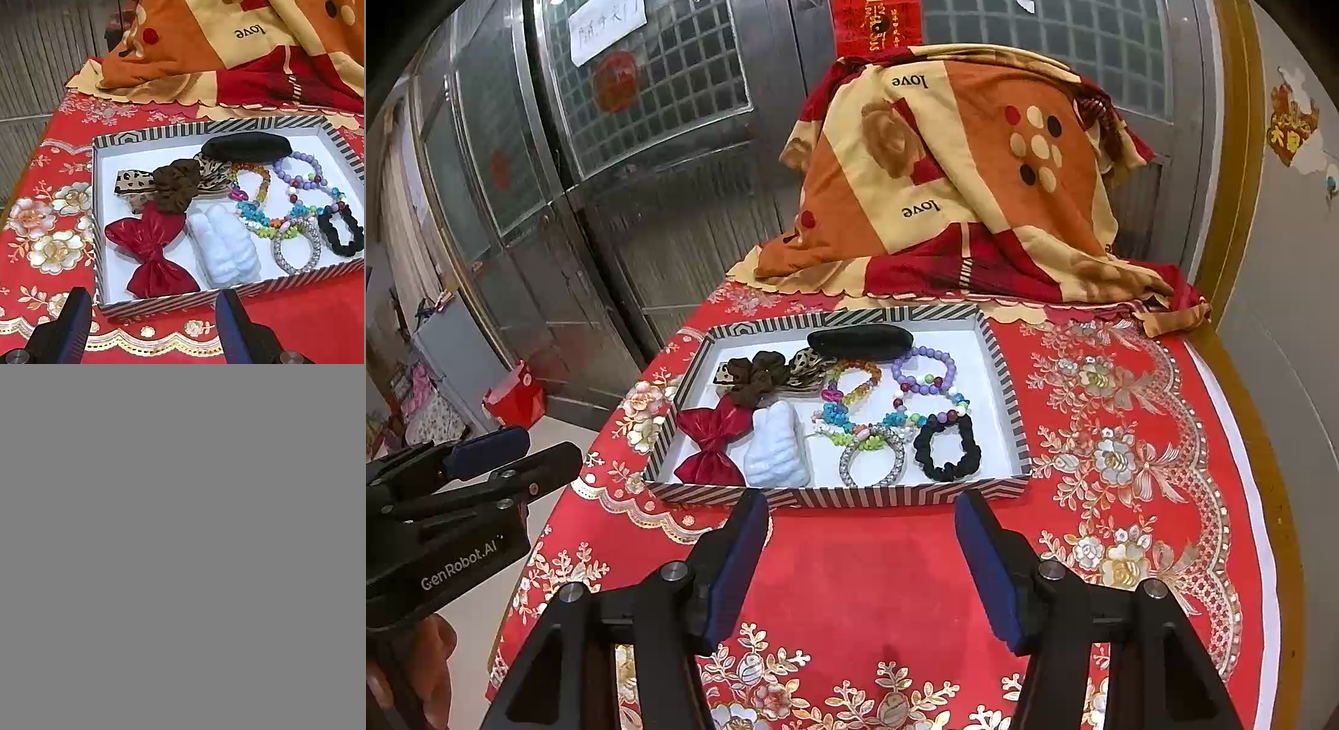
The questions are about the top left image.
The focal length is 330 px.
gripper opening for the white clip at (228, 252) = 5.4 centimetres
the brown scrunchie at (178, 184) z-depth = 33.1 centimetres
nearer the camera, the striped-rim white tray at (357, 267) or the black oval case at (246, 148) = the striped-rim white tray
